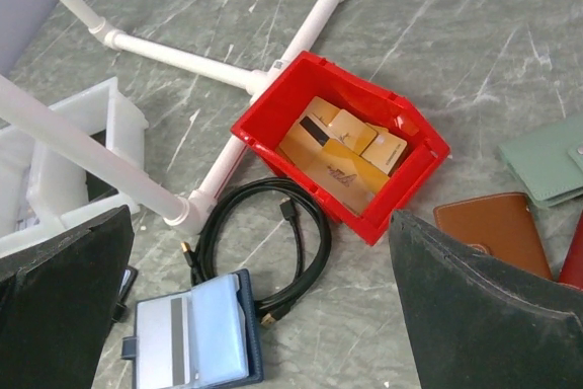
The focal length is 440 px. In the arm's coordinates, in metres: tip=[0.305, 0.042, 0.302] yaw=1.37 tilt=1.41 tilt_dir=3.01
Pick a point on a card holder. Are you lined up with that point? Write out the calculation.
Card holder: pixel (572, 158)
Going straight down, the gripper lands at: (397, 338)
Offset right in the picture ~ 0.167 m
Offset up in the picture ~ 0.127 m
Picture right, in the arm's axes = (cos(yaw), sin(yaw)) = (cos(1.37), sin(1.37)) = (0.199, 0.980)
Picture up, in the arm's axes = (-sin(yaw), cos(yaw)) = (-0.980, 0.199)
Move = offset right * picture right + offset up * picture up = 0.167 * (0.199, 0.980) + 0.127 * (-0.980, 0.199) = (-0.091, 0.189) m
New position = tip + move = (0.305, 0.042) + (-0.091, 0.189) = (0.214, 0.231) m
Distance to move = sqrt((-0.091)**2 + 0.189**2) = 0.210 m
Lined up (within 0.02 m)? 0.210 >= 0.02, so no
